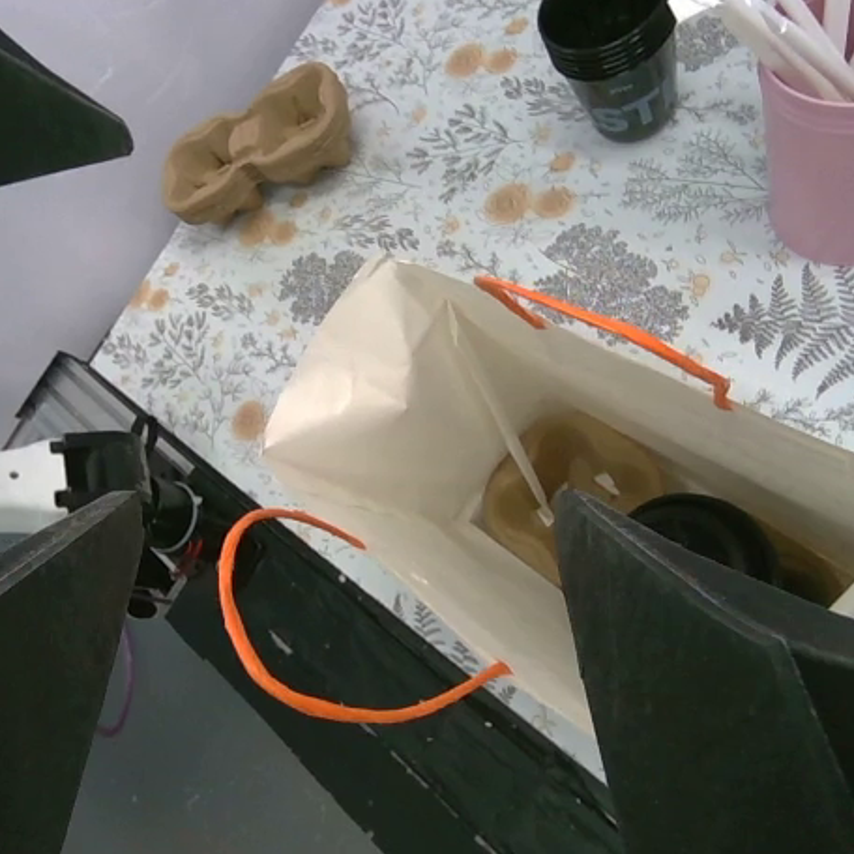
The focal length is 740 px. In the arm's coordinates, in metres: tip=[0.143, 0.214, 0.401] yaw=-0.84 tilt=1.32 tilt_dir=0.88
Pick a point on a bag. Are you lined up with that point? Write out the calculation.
Bag: pixel (424, 375)
Spot straight below the gripper: (668, 662)
Error right in the picture ≈ -0.061 m
Error up in the picture ≈ 0.121 m
Picture right, in the arm's axes = (cos(yaw), sin(yaw)) = (cos(-0.84), sin(-0.84)) = (0.667, -0.745)
Picture up, in the arm's axes = (-sin(yaw), cos(yaw)) = (0.745, 0.667)
Move = error right × picture right + error up × picture up = -0.061 × (0.667, -0.745) + 0.121 × (0.745, 0.667) = (0.049, 0.126) m
New position = tip + move = (0.143, 0.214) + (0.049, 0.126) = (0.192, 0.340) m
Distance to move = √(0.049² + 0.126²) = 0.135 m
Lined up (within 0.02 m)? 0.135 ≥ 0.02, so no
